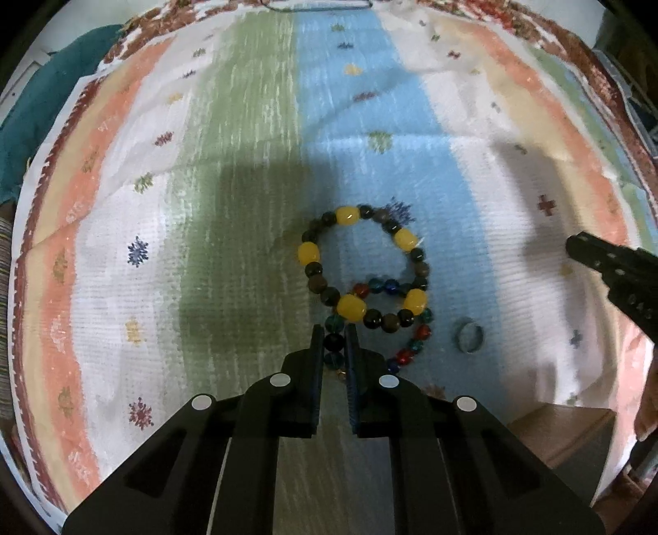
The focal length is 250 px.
In terms of depth, which comes first from the camera: pixel column 172, row 186 or pixel column 519, row 335? Answer in a sentence.
Comparing pixel column 172, row 186 with pixel column 519, row 335, the nearer to the camera is pixel column 519, row 335.

Please tell me the depth of pixel column 269, row 168 as seen from the camera. Tell me briefly.
The depth of pixel column 269, row 168 is 0.162 m.

Need depth of pixel column 474, row 329 from the camera. Answer in a sentence.
The camera sees pixel column 474, row 329 at a depth of 0.137 m.

Quick sanity check: pixel column 363, row 187 more than 0.3 m out from the camera? (Y/N)
N

what is distance of pixel column 170, row 403 to the camera
Answer in a sentence.
Along the camera's viewing axis, pixel column 170, row 403 is 0.119 m out.

How far are pixel column 474, row 329 and pixel column 363, row 187 from each other? Answer in a sentence.
Measured point to point, pixel column 474, row 329 and pixel column 363, row 187 are 0.115 m apart.

How far do you reckon pixel column 269, row 168 is from pixel column 519, row 335? Answer in a sentence.
The straight-line distance between pixel column 269, row 168 and pixel column 519, row 335 is 0.208 m.

